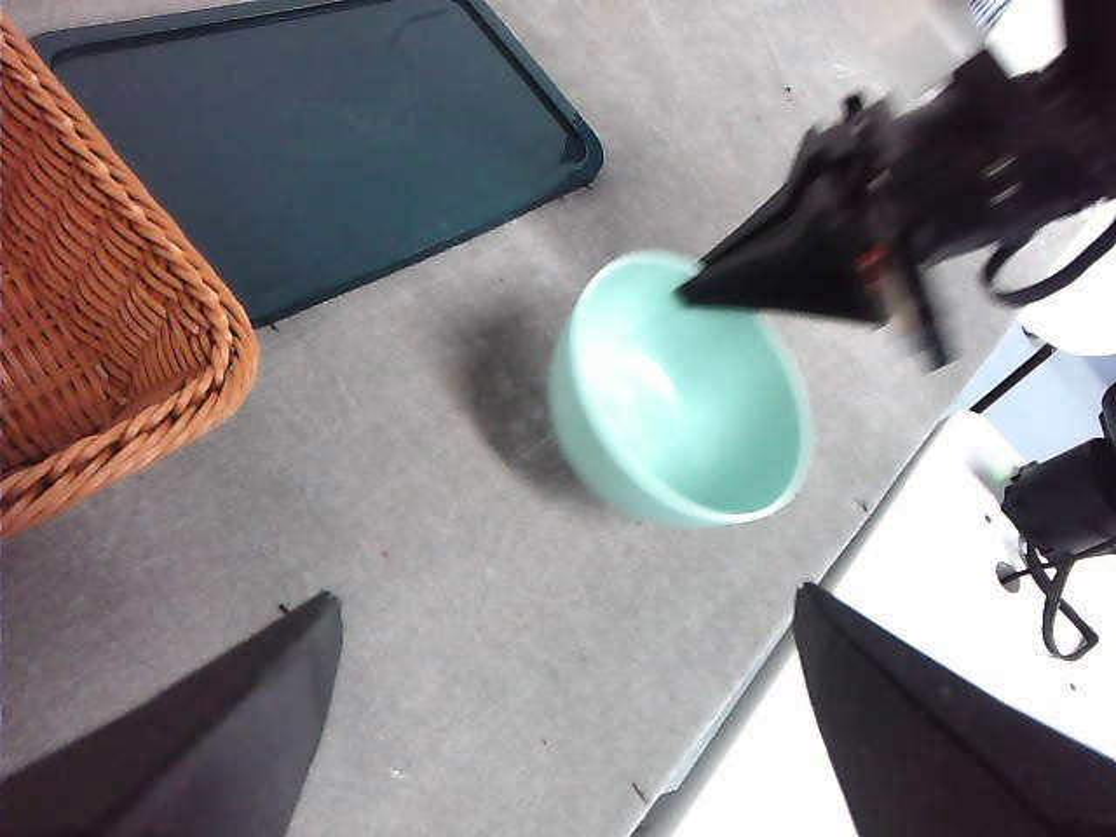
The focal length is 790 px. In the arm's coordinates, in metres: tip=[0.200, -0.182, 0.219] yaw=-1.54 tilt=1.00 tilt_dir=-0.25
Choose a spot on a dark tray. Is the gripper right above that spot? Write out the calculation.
Dark tray: pixel (333, 140)
Spot straight below the gripper: (354, 796)
Error right in the image ~ -0.057 m
Error up in the image ~ 0.294 m
Image right, in the arm's axes = (cos(yaw), sin(yaw)) = (cos(-1.54), sin(-1.54)) = (0.031, -1.000)
Image up, in the arm's axes = (-sin(yaw), cos(yaw)) = (1.000, 0.031)
Move = error right * image right + error up * image up = -0.057 * (0.031, -1.000) + 0.294 * (1.000, 0.031) = (0.292, 0.066) m
Goal = tip + move = (0.200, -0.182) + (0.292, 0.066) = (0.492, -0.116) m
Distance to move = sqrt(0.292**2 + 0.066**2) = 0.299 m
Lined up (within 0.02 m)? 0.299 >= 0.02, so no
